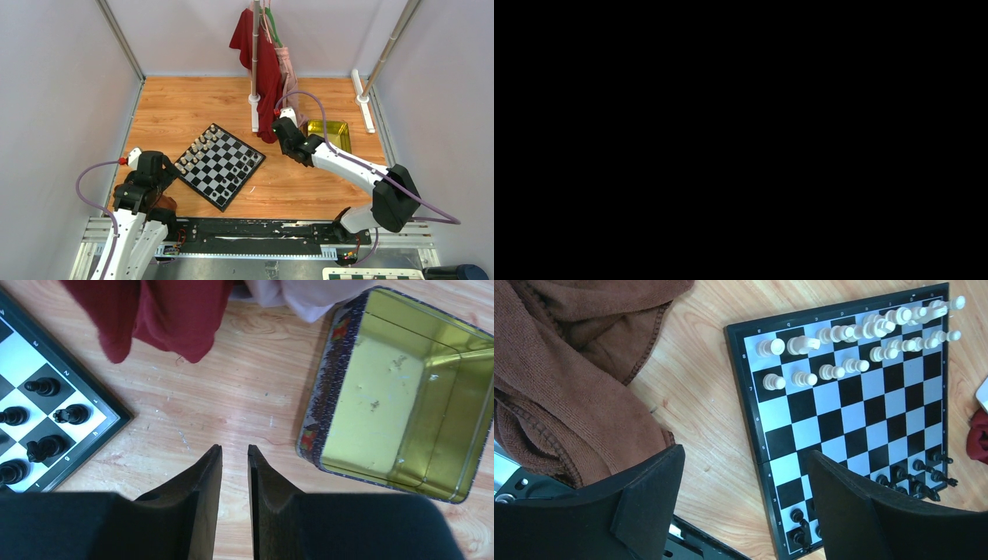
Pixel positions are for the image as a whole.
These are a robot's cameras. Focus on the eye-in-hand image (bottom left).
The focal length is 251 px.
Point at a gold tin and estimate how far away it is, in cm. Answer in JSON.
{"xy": [402, 390], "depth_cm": 28.6}
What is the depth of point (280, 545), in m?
0.044
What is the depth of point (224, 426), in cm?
25.2
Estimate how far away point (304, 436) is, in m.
0.253
